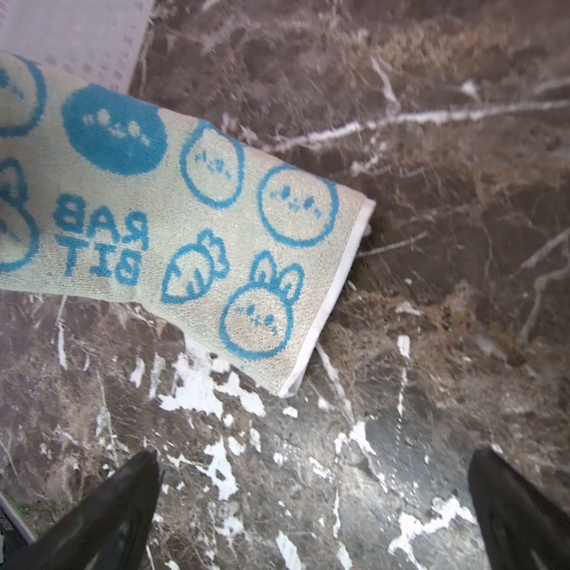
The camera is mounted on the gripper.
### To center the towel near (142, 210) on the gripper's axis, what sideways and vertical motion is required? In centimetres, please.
9.9 to the left, 4.0 up

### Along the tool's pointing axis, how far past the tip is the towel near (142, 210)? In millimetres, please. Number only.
127

